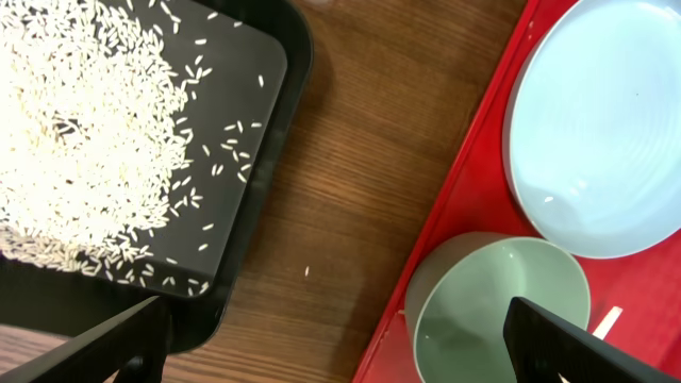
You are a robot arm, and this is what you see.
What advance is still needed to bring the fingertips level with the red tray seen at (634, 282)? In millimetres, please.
I'd say 151 mm.
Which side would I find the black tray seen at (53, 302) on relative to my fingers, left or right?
left
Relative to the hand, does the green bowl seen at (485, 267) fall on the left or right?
Going by the photo, right.
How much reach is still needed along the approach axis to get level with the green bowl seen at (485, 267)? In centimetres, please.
It's 12.8 cm.
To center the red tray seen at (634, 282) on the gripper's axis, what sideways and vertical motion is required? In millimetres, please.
In the gripper's own frame, pointing the fingers straight at the red tray seen at (634, 282) calls for a shift of 244 mm to the right and 119 mm down.
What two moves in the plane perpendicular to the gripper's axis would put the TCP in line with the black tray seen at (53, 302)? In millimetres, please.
It's 149 mm to the left and 58 mm down.
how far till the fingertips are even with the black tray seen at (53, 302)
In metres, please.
Roughly 0.064 m ahead of the tips.
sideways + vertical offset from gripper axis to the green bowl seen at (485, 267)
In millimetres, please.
In the end effector's frame, pointing the fingers straight at the green bowl seen at (485, 267) calls for a shift of 104 mm to the right and 84 mm down.
